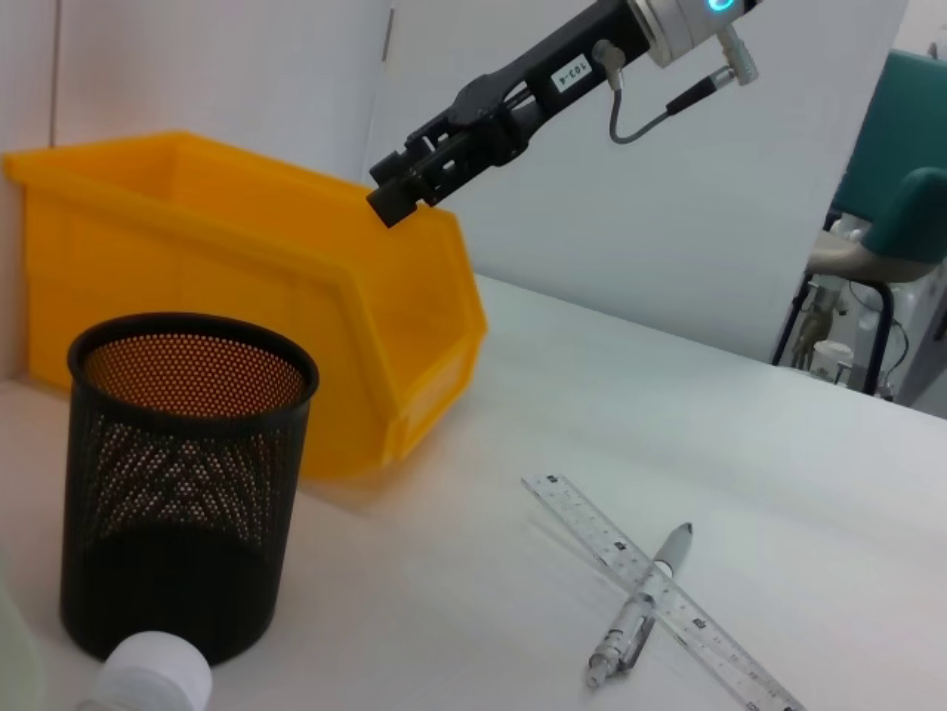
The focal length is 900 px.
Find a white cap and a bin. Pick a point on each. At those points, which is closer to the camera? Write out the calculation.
White cap: at (150, 662), depth ≈ 26.4 cm
Bin: at (169, 221), depth ≈ 41.1 cm
Comparison: 26.4 < 41.1
Closer: white cap
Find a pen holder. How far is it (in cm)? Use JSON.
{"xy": [196, 496], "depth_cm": 29.4}
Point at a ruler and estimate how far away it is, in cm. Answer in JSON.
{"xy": [737, 673], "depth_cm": 38.3}
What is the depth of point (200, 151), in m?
0.538
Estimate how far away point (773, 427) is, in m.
0.645
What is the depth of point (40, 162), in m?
0.438
